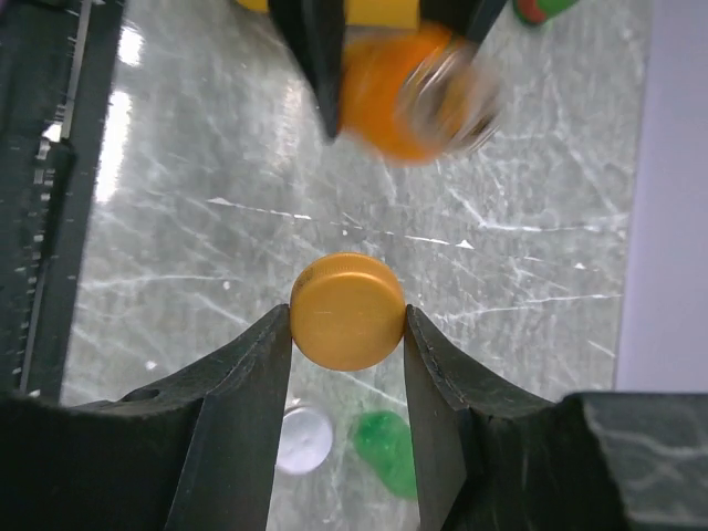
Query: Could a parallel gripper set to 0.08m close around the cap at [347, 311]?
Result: yes
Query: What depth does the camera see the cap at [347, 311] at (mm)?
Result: 139mm
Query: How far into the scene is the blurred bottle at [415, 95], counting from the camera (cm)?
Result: 18.0cm
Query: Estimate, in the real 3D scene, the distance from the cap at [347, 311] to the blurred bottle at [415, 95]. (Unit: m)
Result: 0.098m
